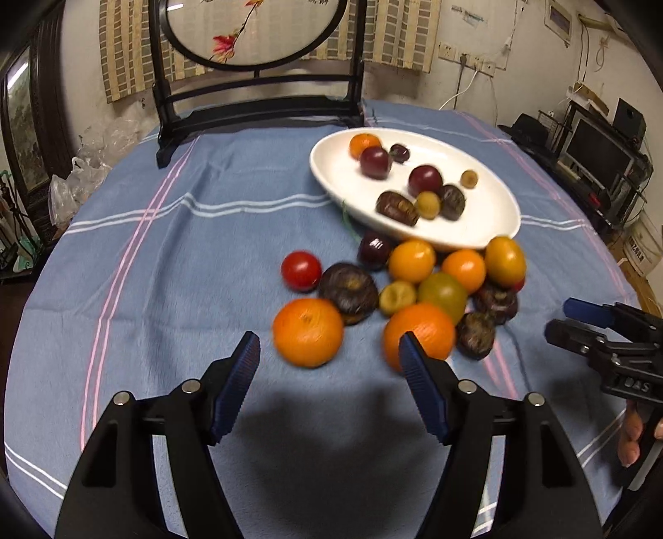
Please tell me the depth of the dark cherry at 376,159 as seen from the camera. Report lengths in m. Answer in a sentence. In camera coordinates, the dark cherry at 376,159 has a depth of 0.261 meters.
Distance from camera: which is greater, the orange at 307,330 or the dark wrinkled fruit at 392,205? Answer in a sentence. In this photo, of the orange at 307,330 and the dark wrinkled fruit at 392,205, the more distant one is the dark wrinkled fruit.
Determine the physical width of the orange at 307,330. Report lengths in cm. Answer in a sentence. The span of the orange at 307,330 from edge to edge is 4.1 centimeters.
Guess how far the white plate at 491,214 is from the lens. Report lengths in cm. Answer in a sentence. The white plate at 491,214 is at a depth of 26.0 centimeters.
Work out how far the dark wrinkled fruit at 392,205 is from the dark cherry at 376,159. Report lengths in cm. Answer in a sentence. The distance from the dark wrinkled fruit at 392,205 to the dark cherry at 376,159 is 8.4 centimeters.
